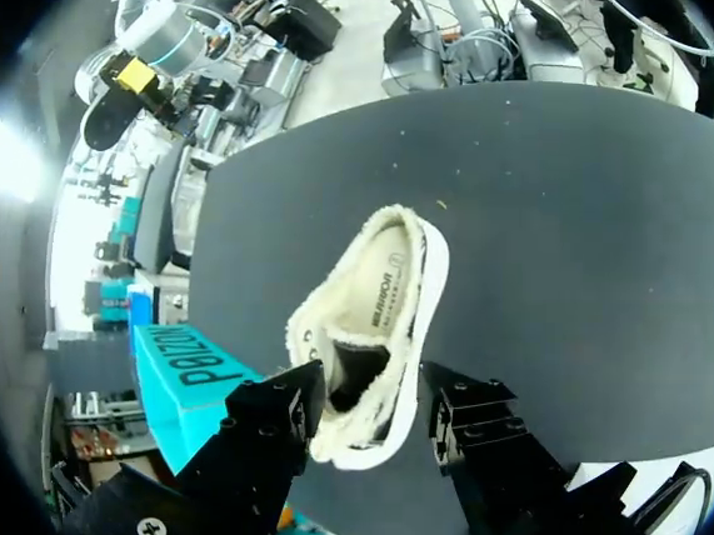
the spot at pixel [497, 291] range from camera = 0.202 m
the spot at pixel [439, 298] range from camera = 0.228 m
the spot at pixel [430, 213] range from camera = 0.244 m
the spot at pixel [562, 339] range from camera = 0.163 m
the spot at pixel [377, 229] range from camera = 0.223 m
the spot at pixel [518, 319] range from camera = 0.189 m
